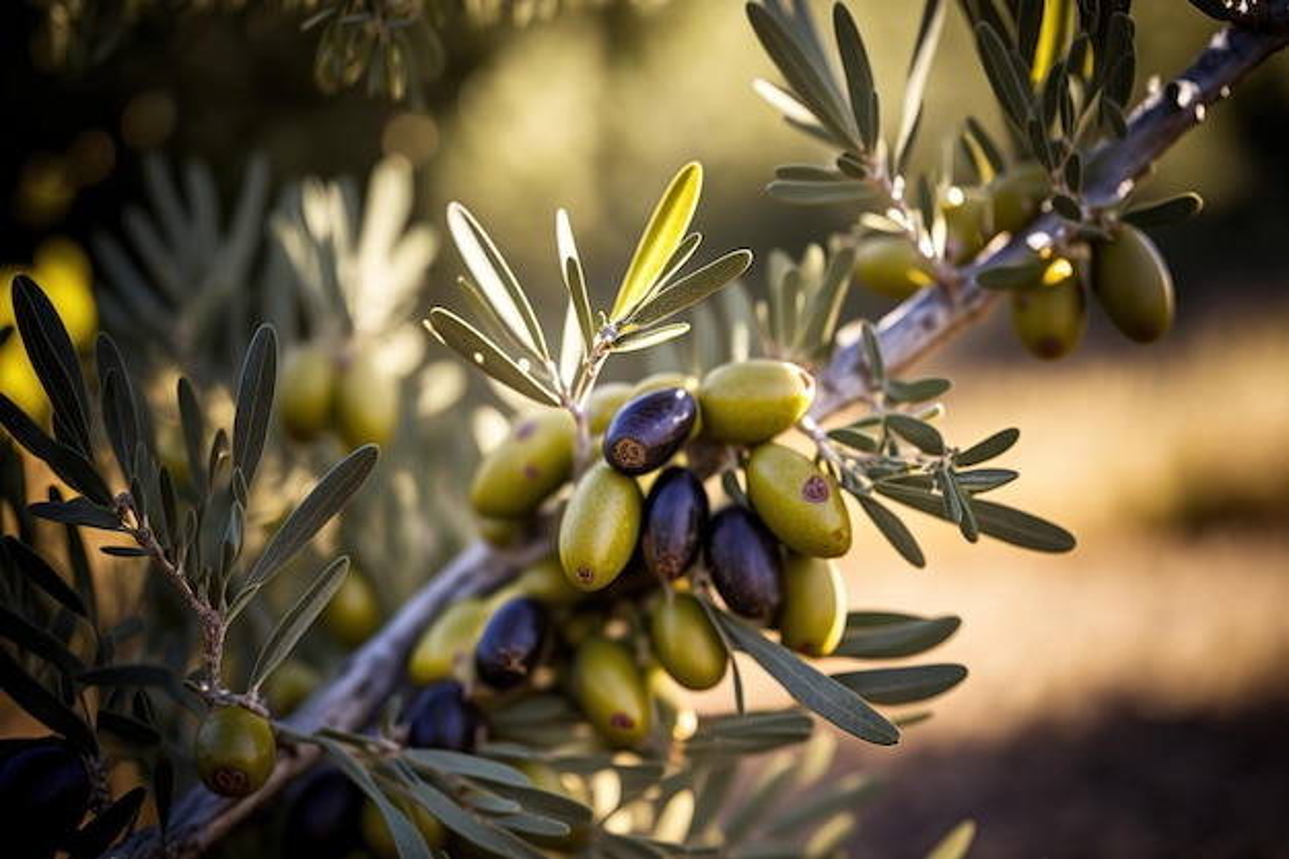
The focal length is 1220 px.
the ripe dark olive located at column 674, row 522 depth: 22.8 centimeters
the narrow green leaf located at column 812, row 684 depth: 22.3 centimeters
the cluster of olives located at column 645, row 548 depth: 23.3 centimeters
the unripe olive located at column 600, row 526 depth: 22.3 centimeters
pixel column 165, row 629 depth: 32.3 centimeters
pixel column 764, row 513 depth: 23.1 centimeters
